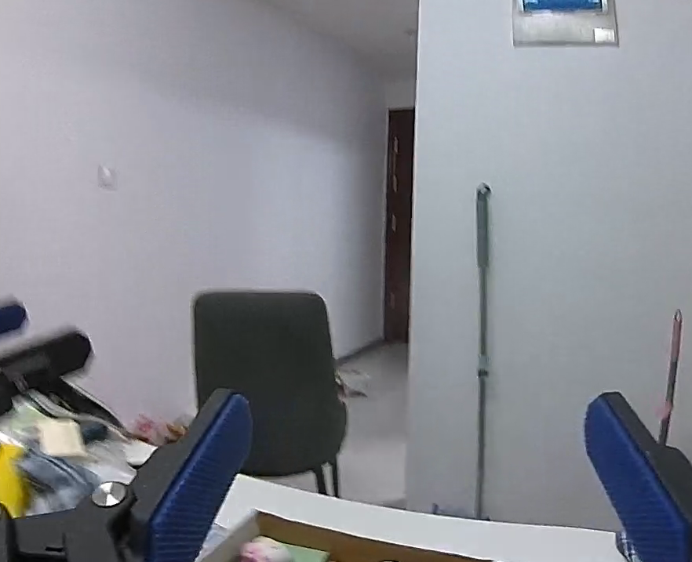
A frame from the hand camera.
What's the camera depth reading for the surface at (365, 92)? around 3.86 m
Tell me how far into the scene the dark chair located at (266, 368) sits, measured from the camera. around 1.20 m
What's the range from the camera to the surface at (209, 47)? around 2.25 m
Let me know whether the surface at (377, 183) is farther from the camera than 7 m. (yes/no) no
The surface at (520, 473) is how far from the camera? around 1.37 m
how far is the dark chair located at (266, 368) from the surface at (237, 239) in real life around 1.57 m
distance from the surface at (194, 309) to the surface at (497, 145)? around 0.96 m
